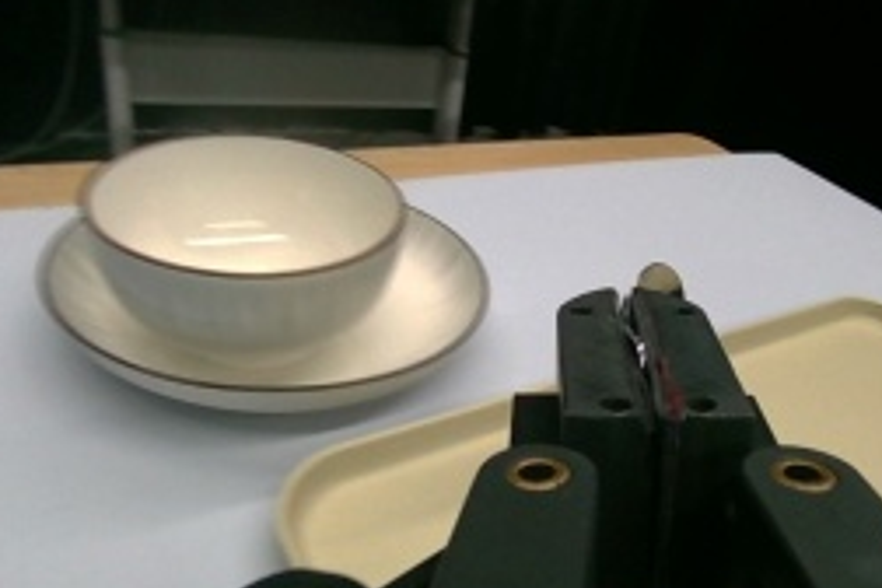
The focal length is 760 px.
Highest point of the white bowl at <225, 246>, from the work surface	7 centimetres
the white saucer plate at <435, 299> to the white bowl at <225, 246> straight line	9 centimetres
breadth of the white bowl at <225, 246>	10 centimetres
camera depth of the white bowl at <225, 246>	32 centimetres
